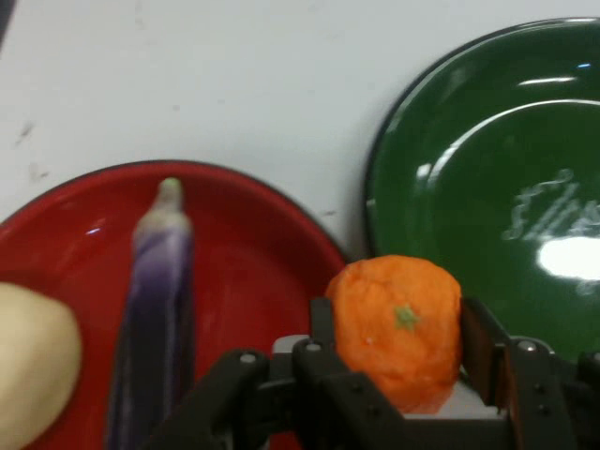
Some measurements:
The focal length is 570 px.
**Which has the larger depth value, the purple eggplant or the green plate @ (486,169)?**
The green plate

